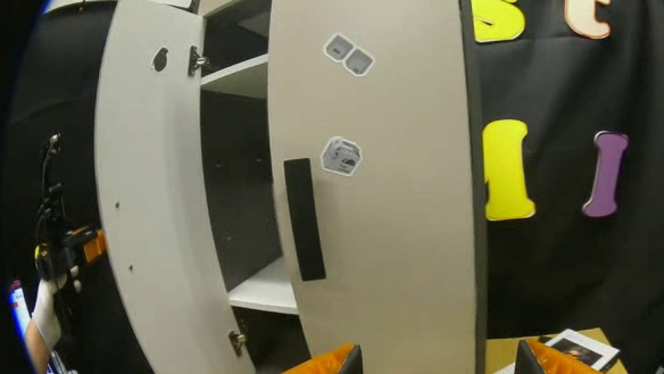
[request] How far are the spot at (235,134) and the spot at (598,86) from each other? [centimetres]
[reply] 93.5
[request] the camera and the spot at (598,86) more than 50 cm apart?
[reply] yes
[request] I need to know which of the spot at (235,134) and the spot at (193,243) is farther from the camera.
[reply] spot at (235,134)
[request] Order the spot at (600,116) and the spot at (166,260) by distance to the camera: which is closest?
[reply] spot at (166,260)
